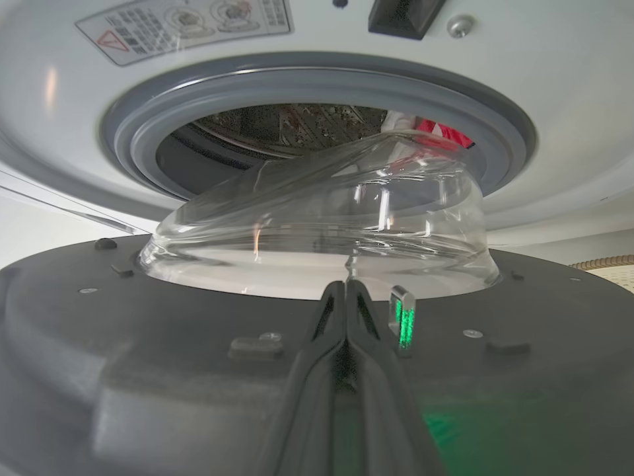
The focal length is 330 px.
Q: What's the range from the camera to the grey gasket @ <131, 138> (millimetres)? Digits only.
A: 197
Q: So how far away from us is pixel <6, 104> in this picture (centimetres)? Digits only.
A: 16.4
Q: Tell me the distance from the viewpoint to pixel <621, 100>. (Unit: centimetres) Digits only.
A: 14.1
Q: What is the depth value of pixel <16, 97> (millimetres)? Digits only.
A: 158
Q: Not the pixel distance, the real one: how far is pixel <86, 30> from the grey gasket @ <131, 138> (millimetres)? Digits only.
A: 90
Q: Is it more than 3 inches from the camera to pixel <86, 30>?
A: yep
